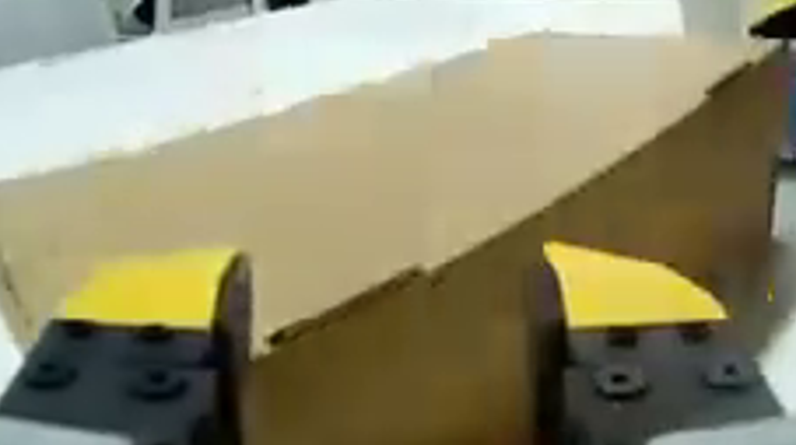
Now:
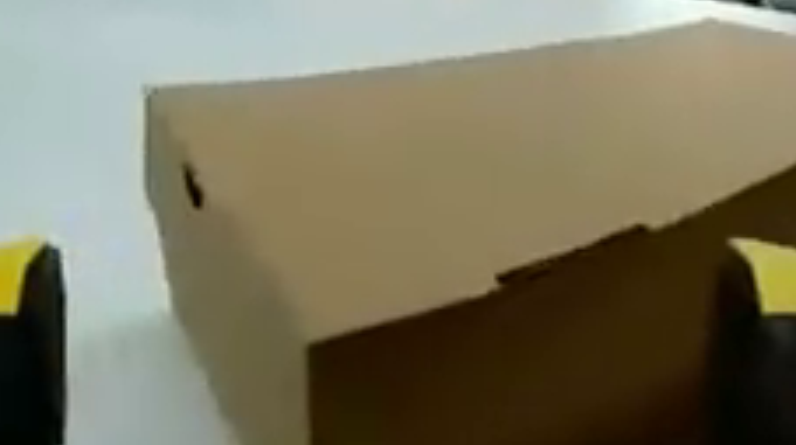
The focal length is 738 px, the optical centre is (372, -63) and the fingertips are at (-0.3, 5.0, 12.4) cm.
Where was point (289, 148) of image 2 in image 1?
[117, 227]
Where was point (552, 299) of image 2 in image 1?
[339, 345]
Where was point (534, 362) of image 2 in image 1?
[360, 402]
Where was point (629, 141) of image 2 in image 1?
[449, 166]
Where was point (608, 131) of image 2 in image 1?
[429, 159]
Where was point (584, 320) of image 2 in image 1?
[385, 359]
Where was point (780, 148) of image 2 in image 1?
[594, 156]
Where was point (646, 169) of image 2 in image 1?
[460, 195]
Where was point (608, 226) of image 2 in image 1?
[386, 273]
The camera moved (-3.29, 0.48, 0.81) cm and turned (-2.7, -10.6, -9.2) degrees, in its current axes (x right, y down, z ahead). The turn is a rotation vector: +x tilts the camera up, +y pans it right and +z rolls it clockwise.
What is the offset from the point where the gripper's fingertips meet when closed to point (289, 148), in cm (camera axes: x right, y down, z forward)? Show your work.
In image 1: (117, 227)
Lens distortion: too large to triangulate
Depth: about 20.1 cm
Right of the camera: about -2.3 cm
Down from the camera: about 6.0 cm
From the fingertips = (right, down, depth) - fingertips = (-2.3, 6.0, 20.1) - (-0.3, 5.0, 12.4) = (-2.0, 1.0, 7.7) cm
Would the fingertips close on that exact spot? no
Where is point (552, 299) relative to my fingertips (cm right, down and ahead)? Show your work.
In image 1: (339, 345)
Lens distortion: too large to triangulate
Depth: about 13.4 cm
Right of the camera: about 3.7 cm
Down from the camera: about 7.4 cm
From the fingertips = (right, down, depth) - fingertips = (3.7, 7.4, 13.4) - (-0.3, 5.0, 12.4) = (4.0, 2.4, 1.0) cm
Would the fingertips close on that exact spot? no
